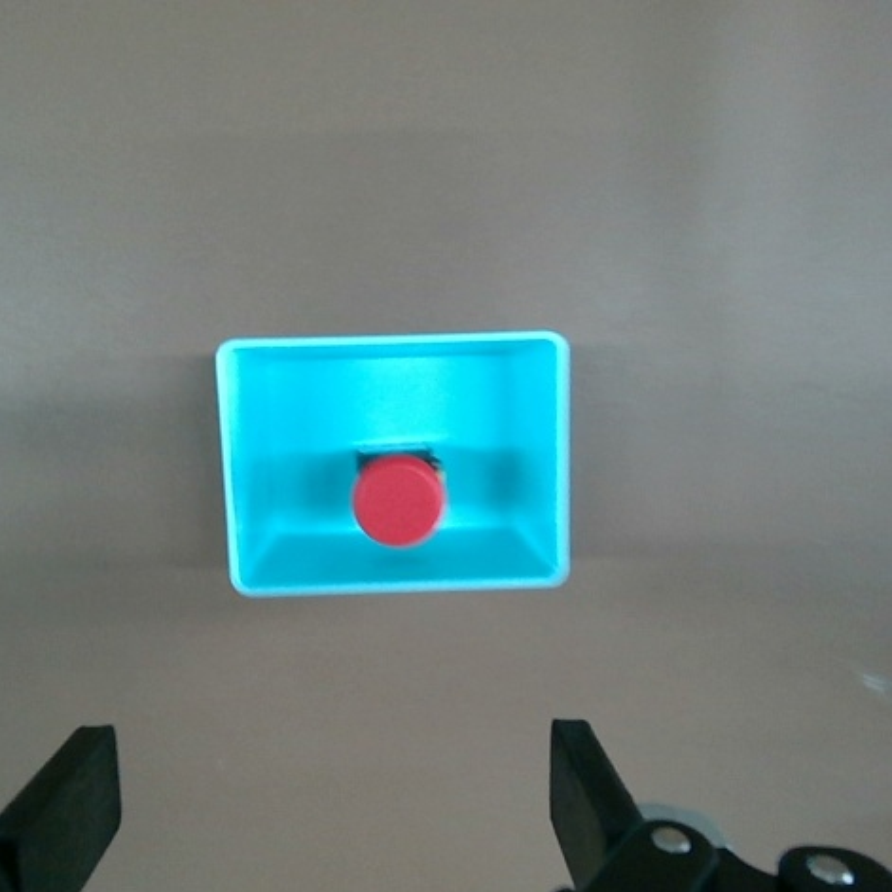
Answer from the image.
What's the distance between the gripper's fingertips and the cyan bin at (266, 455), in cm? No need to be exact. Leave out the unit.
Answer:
23
